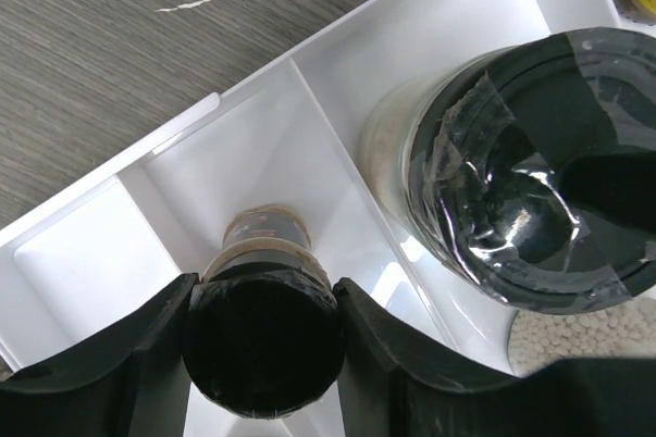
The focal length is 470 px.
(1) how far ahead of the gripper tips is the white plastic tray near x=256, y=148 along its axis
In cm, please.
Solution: Approximately 8.0 cm.
